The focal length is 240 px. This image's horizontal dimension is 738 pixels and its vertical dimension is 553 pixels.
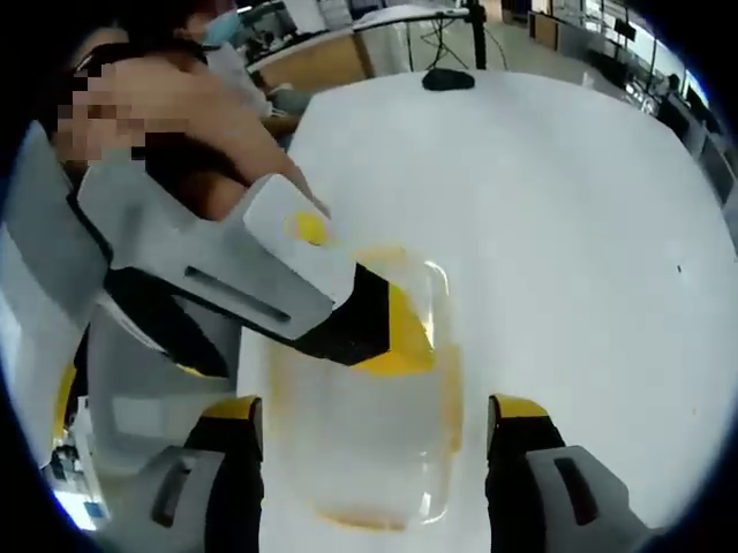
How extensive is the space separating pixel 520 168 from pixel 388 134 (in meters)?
0.19

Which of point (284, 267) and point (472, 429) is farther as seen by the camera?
point (472, 429)

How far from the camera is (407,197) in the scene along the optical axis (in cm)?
25.4

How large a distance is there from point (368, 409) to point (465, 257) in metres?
0.16

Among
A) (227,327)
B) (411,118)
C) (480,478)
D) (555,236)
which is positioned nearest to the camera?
(480,478)

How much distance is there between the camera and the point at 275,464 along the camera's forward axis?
0.18 metres

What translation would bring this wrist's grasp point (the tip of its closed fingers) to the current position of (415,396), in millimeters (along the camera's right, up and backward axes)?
(24, -38, -55)

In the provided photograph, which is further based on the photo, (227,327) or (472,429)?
(227,327)

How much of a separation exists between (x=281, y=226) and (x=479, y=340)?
18.6 centimetres

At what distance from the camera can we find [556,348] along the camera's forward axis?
0.533 feet

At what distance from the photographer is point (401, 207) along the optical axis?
251 mm

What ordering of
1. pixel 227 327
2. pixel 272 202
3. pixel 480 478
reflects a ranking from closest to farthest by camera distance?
pixel 272 202, pixel 480 478, pixel 227 327

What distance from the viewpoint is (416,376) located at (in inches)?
7.44

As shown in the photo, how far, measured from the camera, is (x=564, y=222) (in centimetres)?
19.6

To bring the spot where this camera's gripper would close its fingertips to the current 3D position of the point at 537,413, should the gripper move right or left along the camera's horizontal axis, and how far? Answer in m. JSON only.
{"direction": "right", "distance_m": 0.055}

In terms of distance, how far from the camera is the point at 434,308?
205mm

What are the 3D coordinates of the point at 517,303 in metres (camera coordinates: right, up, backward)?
(0.126, -0.017, -0.187)

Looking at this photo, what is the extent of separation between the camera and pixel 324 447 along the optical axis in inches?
7.21

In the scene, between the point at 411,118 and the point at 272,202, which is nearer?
the point at 272,202

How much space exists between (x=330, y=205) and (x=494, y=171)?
0.658 ft

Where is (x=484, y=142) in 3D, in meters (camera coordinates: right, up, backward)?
(0.148, 0.187, -0.259)

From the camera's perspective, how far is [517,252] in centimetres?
20.2

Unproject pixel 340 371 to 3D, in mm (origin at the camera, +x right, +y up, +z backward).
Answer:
(-29, -78, -206)

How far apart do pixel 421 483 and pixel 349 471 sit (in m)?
0.06

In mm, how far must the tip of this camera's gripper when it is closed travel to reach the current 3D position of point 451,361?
79

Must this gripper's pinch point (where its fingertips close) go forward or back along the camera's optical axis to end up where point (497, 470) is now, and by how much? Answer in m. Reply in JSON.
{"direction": "back", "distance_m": 0.072}

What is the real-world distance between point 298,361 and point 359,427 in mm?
86
